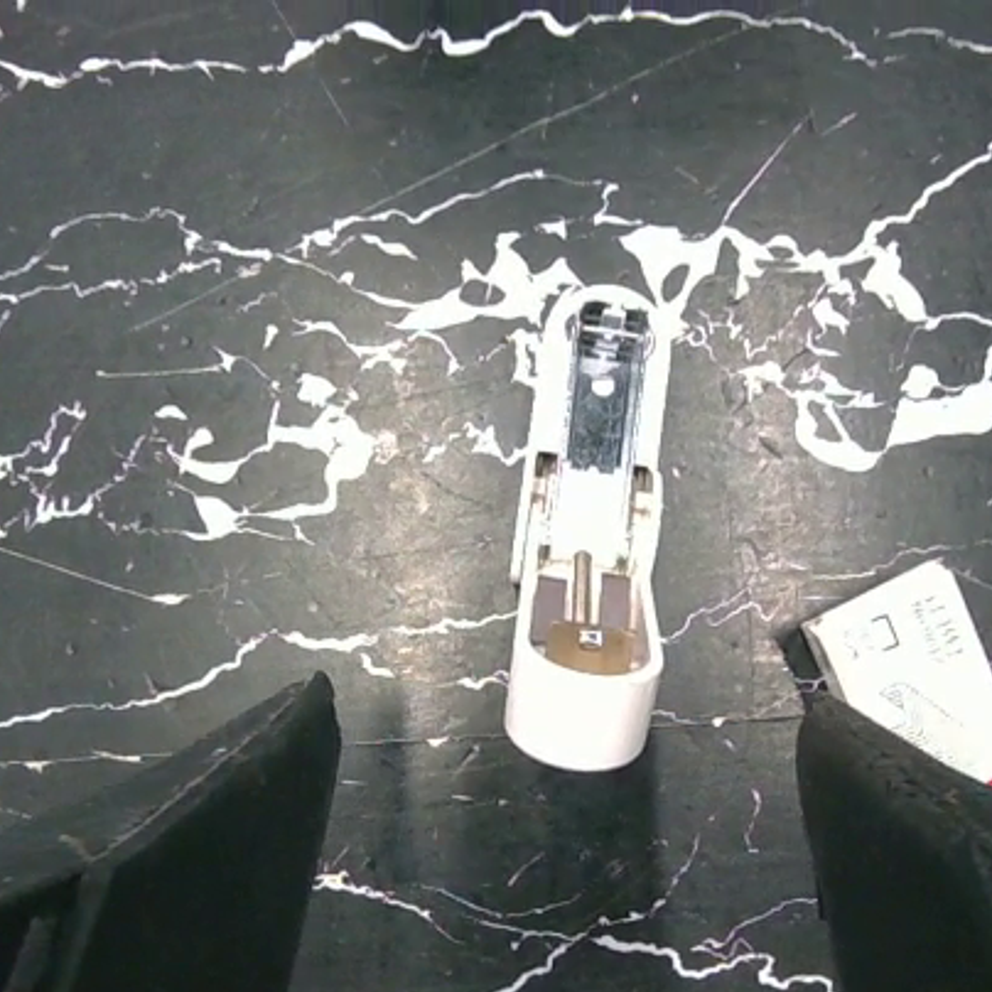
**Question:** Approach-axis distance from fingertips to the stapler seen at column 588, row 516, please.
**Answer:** 0.049 metres

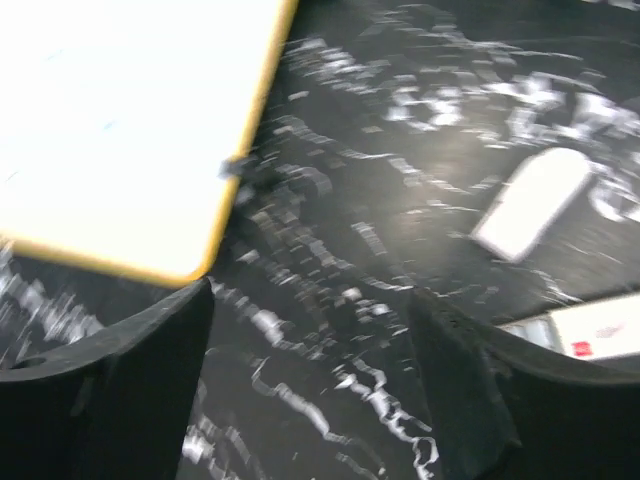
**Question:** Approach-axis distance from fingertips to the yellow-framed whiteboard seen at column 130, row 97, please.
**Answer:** 0.145 metres

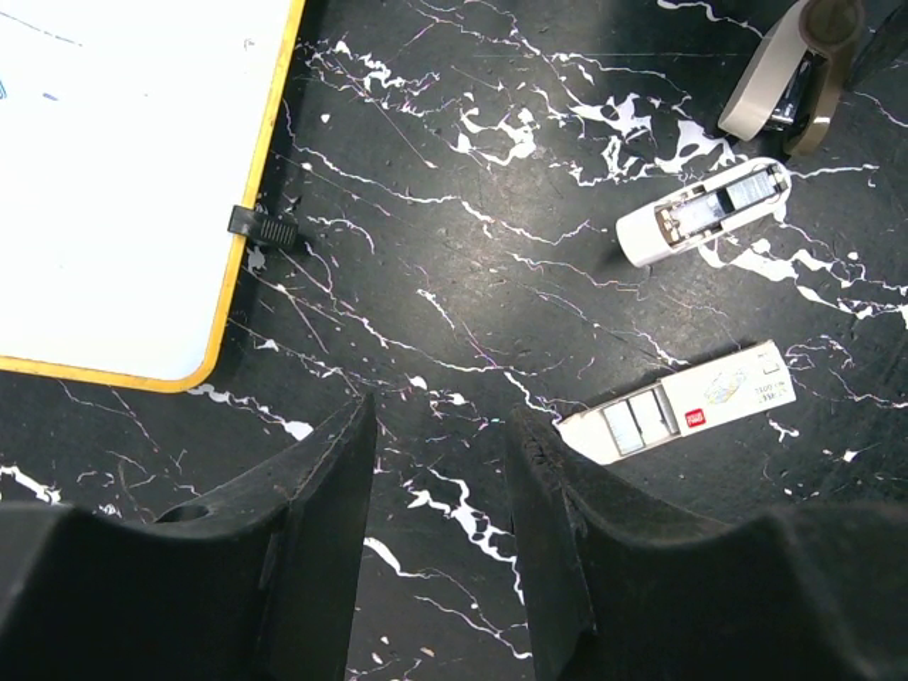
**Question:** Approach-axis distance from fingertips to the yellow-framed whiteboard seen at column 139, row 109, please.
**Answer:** 0.149 metres

